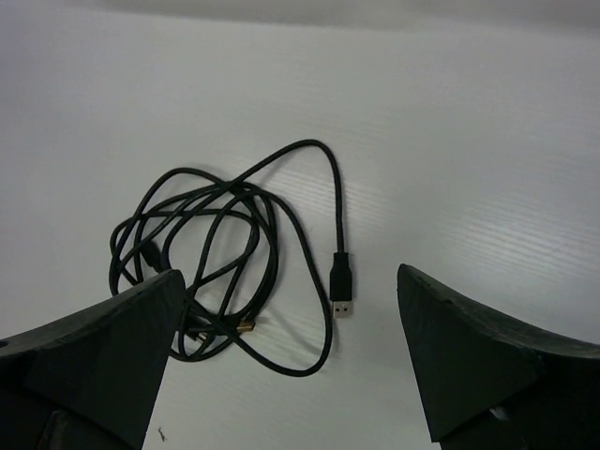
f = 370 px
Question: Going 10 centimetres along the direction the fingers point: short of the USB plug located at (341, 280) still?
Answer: No.

